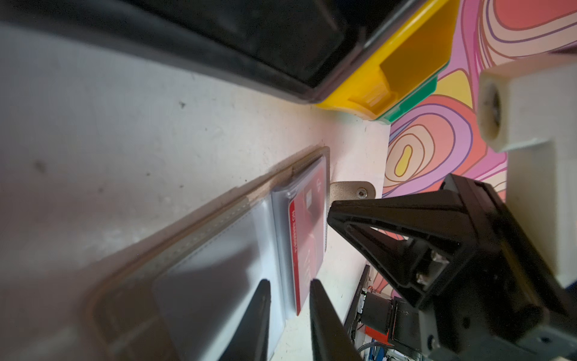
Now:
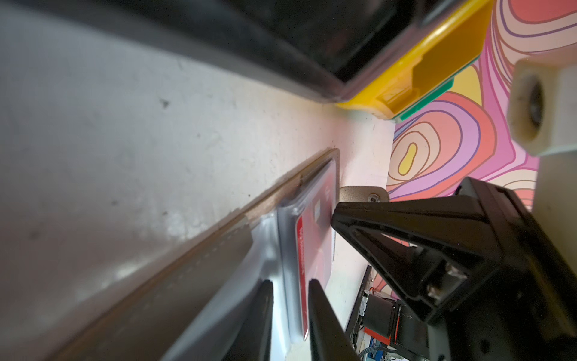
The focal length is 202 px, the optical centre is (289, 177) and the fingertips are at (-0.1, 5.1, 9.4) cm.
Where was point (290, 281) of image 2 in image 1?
[284, 258]
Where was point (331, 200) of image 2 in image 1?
[322, 192]
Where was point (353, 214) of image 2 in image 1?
[347, 211]
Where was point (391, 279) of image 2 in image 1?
[384, 270]
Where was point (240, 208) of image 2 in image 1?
[237, 188]
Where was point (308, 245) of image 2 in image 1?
[300, 228]
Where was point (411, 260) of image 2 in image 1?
[402, 252]
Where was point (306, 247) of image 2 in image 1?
[298, 229]
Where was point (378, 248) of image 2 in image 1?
[372, 242]
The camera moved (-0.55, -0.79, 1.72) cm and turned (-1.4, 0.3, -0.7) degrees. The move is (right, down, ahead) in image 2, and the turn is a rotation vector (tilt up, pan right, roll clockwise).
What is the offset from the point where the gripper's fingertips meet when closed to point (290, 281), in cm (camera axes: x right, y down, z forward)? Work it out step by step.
Match in image 1: (284, 258)
Lens distortion: small
With the camera's turn undone = (284, 258) rotated by (1.4, -0.3, 0.7) degrees = (282, 252)
Disparity in y = 252 - 281 = -29 px
Pixels from centre = 252 - 177 = 75 px
Depth = (focal length * move down - pixels from centre * move ahead) / disparity = (202 * (-0.79) - 75 * 1.72) / (-29) = (-159.58 - 129) / (-29) = -288.58 / (-29) = 10.0 cm
Right of the camera ~ 0.0 cm
Down from the camera ~ 4.8 cm
From the fingertips = (right, down, depth) - fingertips = (0.0, 4.8, 10.0) - (-0.1, 5.1, 9.4) = (0.1, -0.3, 0.6) cm
Between the fingers? maybe
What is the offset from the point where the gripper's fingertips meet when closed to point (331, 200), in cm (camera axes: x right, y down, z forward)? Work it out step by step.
Match in image 1: (322, 192)
Lens distortion: small
With the camera's turn undone = (322, 192) rotated by (1.4, -0.3, 0.7) degrees = (321, 187)
Disparity in y = 187 - 200 = -13 px
Pixels from centre = 187 - 177 = 10 px
Depth = (focal length * move down - pixels from centre * move ahead) / disparity = (202 * (-0.79) - 10 * 1.72) / (-13) = (-159.58 - 17.2) / (-13) = -176.78 / (-13) = 13.6 cm
Right of the camera ~ 2.8 cm
Down from the camera ~ 1.4 cm
From the fingertips = (right, down, depth) - fingertips = (2.8, 1.4, 13.6) - (-0.1, 5.1, 9.4) = (2.9, -3.7, 4.2) cm
Between the fingers? no
